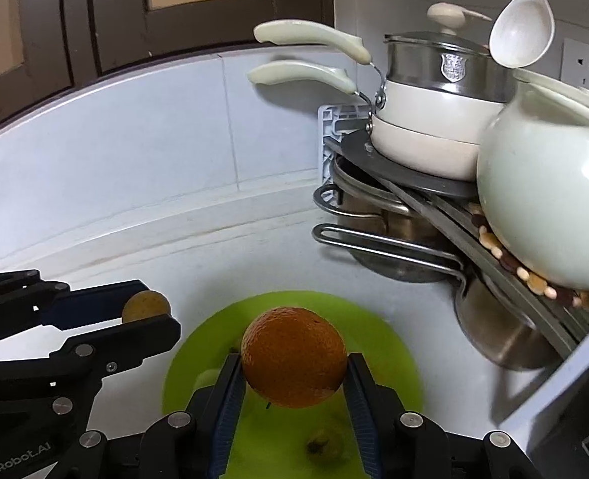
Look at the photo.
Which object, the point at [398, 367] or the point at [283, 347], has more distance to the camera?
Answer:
point at [398, 367]
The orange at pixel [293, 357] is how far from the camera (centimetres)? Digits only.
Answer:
9.3
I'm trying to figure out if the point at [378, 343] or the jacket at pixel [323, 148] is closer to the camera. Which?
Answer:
Not visible.
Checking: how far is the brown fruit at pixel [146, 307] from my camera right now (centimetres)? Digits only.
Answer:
13.1
